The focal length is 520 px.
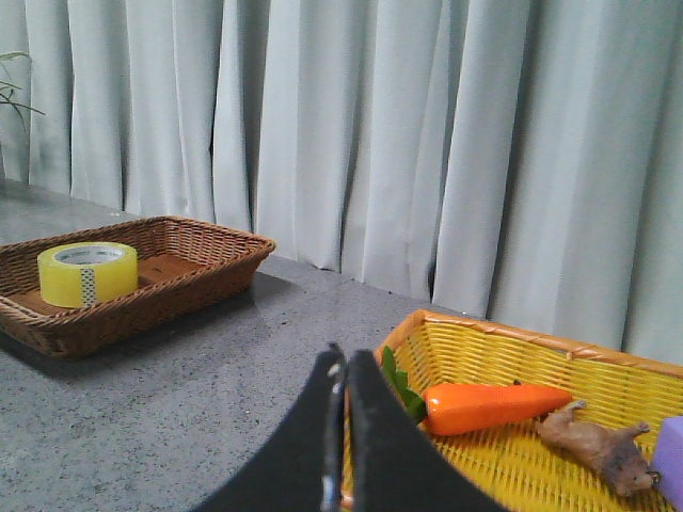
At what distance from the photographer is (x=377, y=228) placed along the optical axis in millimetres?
745

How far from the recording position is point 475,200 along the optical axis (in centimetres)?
66.6

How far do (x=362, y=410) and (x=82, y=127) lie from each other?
1.15 m

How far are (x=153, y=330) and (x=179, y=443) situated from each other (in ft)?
0.67

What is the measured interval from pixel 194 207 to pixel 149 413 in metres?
0.54

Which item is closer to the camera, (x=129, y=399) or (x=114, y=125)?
(x=129, y=399)

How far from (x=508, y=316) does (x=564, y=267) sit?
11.1 cm

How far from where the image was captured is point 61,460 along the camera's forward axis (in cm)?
39.5

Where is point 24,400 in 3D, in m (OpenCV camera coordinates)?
(-0.280, 0.136, 0.459)

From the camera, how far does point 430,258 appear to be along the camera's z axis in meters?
0.72

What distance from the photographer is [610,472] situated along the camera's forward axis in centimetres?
38.5

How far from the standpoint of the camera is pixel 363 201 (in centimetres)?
78.1

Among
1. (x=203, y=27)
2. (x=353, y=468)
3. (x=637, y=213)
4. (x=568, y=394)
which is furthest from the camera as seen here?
(x=203, y=27)

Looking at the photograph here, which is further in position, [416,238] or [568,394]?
[416,238]

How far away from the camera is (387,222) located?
28.74 inches

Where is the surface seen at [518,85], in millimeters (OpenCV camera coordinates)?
(210, -194, 642)

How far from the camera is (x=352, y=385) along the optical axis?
95 millimetres

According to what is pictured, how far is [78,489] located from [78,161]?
89.5 cm

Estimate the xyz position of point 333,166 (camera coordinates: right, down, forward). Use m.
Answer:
(-0.018, -0.117, 0.782)

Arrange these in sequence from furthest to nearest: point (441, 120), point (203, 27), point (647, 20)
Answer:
point (203, 27) → point (441, 120) → point (647, 20)

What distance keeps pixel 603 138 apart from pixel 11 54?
1.16 m

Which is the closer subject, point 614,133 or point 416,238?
point 614,133

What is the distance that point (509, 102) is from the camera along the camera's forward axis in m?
0.64
